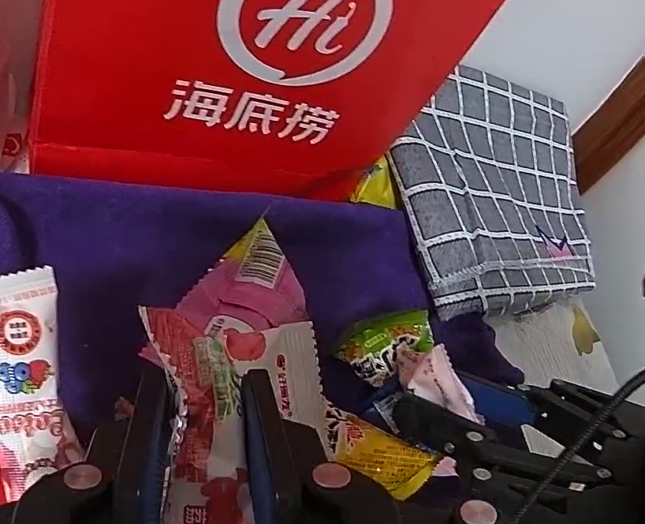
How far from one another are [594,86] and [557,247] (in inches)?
10.13

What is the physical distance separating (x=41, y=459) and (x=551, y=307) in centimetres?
50.1

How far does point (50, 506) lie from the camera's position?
6.1 centimetres

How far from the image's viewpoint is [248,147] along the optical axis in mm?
269

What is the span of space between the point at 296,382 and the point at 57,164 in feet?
0.572

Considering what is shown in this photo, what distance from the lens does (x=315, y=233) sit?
32.3cm

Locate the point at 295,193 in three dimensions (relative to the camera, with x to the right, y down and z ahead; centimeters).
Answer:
(-1.8, -4.5, 32.1)

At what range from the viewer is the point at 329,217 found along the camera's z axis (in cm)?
32.3

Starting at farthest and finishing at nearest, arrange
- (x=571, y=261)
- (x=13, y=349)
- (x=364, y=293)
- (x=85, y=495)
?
(x=571, y=261), (x=364, y=293), (x=13, y=349), (x=85, y=495)

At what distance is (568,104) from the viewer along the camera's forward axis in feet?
1.873

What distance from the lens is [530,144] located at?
498 mm

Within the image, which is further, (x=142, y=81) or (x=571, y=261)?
(x=571, y=261)

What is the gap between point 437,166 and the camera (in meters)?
0.367

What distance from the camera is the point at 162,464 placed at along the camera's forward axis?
8.6 centimetres

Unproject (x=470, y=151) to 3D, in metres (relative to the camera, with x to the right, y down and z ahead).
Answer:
(0.139, -0.098, 0.425)

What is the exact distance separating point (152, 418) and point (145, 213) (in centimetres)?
18.5

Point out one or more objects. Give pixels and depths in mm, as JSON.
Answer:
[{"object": "red-pink packet", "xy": [213, 424], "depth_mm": 114}]

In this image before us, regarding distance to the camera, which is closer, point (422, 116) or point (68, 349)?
point (68, 349)
